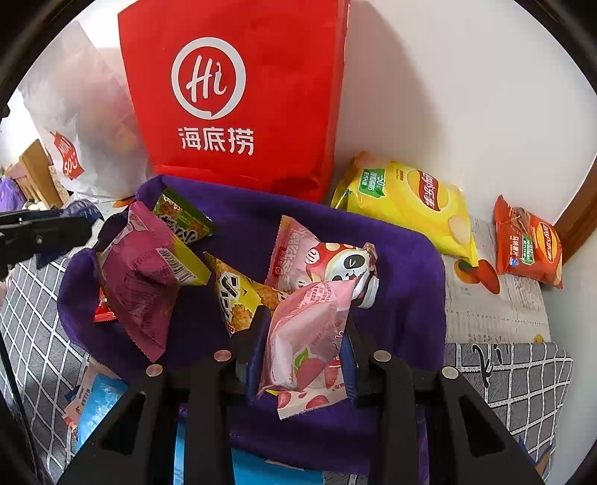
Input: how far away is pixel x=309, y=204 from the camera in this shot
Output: around 21.9 cm
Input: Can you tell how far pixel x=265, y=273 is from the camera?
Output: around 20.5 cm
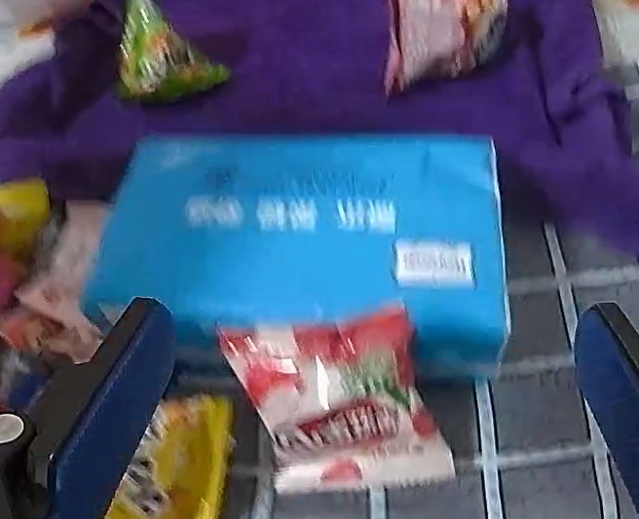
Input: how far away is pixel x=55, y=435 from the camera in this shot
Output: around 7.7 cm
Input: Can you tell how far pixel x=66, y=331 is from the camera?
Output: around 24.9 cm
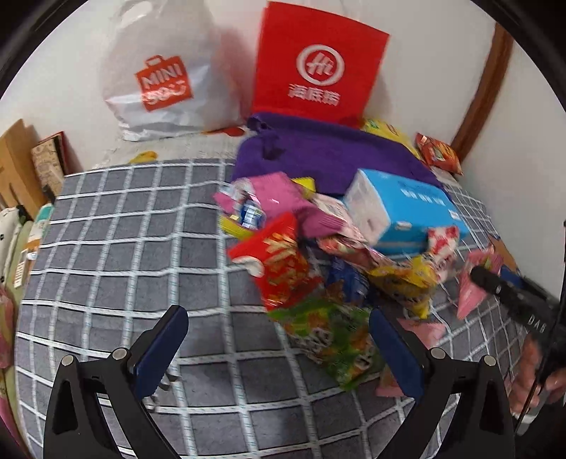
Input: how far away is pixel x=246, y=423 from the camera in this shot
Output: around 10.9 cm
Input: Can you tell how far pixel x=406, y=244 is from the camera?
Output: around 21.3 cm
